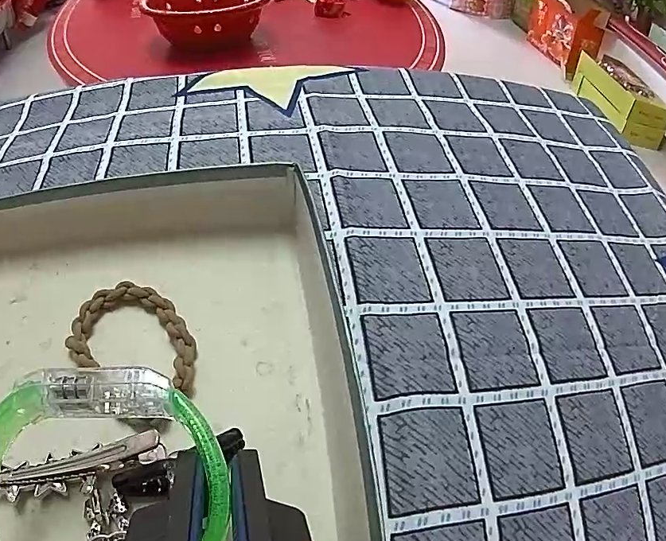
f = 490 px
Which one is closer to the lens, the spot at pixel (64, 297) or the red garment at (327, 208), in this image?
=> I don't see the red garment anywhere in the frame.
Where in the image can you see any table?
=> (503, 295)
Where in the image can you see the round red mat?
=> (332, 43)
